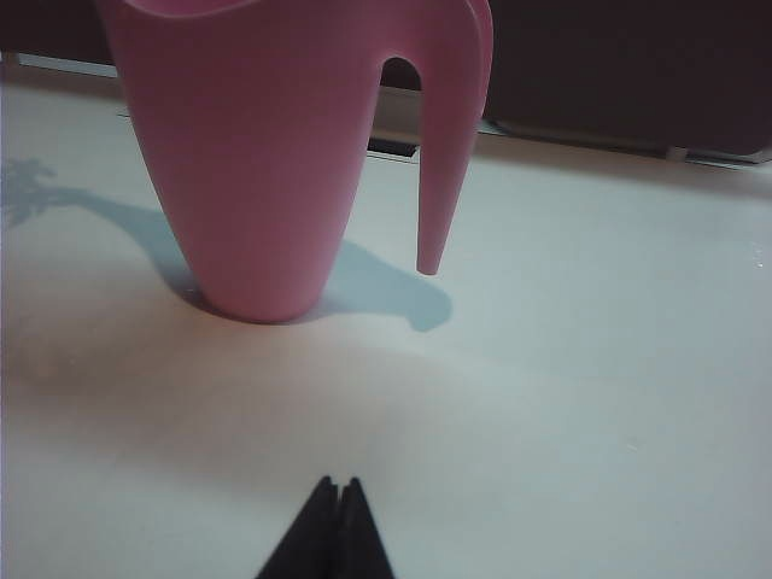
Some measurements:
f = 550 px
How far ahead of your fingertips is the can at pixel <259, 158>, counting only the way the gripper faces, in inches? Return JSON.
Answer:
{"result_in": 7.8}
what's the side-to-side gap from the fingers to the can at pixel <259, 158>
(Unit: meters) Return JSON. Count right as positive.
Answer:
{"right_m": -0.060}
